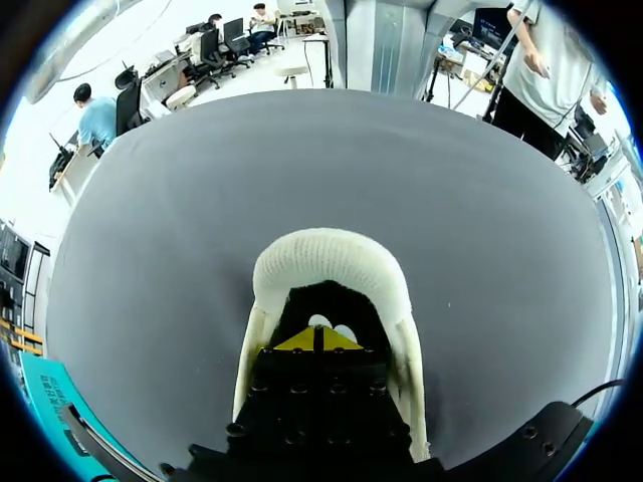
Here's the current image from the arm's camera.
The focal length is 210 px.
What's the front-to-back distance from the spot at pixel [479, 335] to the spot at pixel [221, 96], relative to the camera? Use a full sentence.
From the camera, the spot at pixel [221, 96] is more distant than the spot at pixel [479, 335] by 177.1 cm.
Range to the spot at pixel [197, 337]? Use a full sentence.
Along the camera's viewing axis, the spot at pixel [197, 337] is 15.3 cm out.
farther from camera: the spot at pixel [421, 352] or the spot at pixel [215, 149]? Use a full sentence.
Of the spot at pixel [421, 352] and the spot at pixel [215, 149], the more remote from the camera is the spot at pixel [215, 149].
